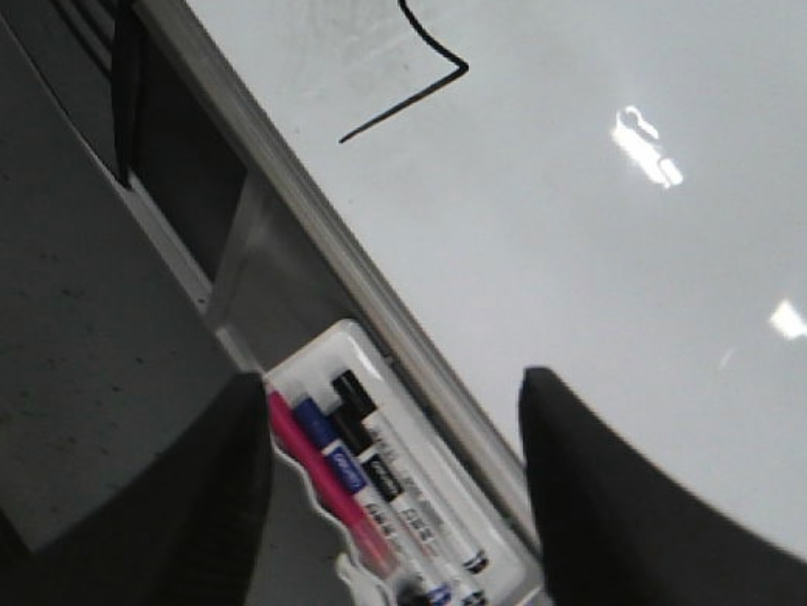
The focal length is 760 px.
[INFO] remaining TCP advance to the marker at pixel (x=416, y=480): 287 mm
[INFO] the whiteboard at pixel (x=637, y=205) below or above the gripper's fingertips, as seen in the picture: above
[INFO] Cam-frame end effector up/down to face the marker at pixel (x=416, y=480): down
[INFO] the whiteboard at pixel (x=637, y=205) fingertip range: 212 mm
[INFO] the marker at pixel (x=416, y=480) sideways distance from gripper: 12 mm to the right
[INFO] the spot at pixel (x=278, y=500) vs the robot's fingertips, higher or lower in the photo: lower
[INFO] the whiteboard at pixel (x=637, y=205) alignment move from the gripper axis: 95 mm to the right / 32 mm down
